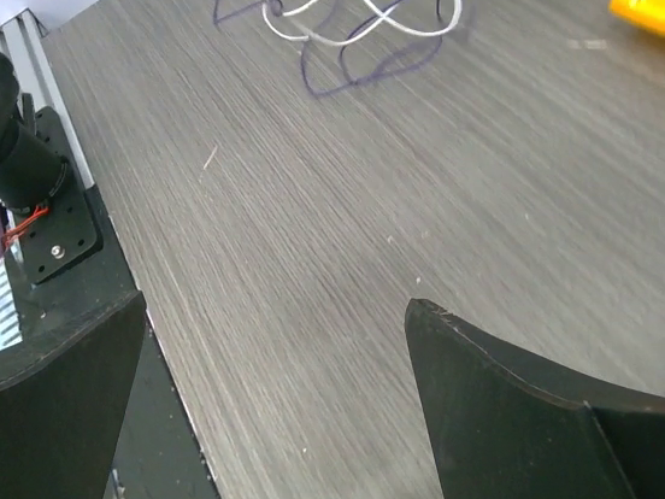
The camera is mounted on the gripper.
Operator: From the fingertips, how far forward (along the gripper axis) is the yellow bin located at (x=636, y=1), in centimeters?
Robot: The fingertips would draw even with the yellow bin located at (x=636, y=1) after a forward move of 23.0 cm.
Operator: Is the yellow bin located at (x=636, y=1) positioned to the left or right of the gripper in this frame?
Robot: The side of the gripper that the yellow bin located at (x=636, y=1) is on is the right.
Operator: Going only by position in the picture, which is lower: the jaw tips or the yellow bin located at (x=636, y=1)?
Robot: In the picture, the jaw tips appear lower than the yellow bin located at (x=636, y=1).
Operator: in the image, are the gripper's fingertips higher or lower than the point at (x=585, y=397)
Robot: The gripper's fingertips are higher in the image.
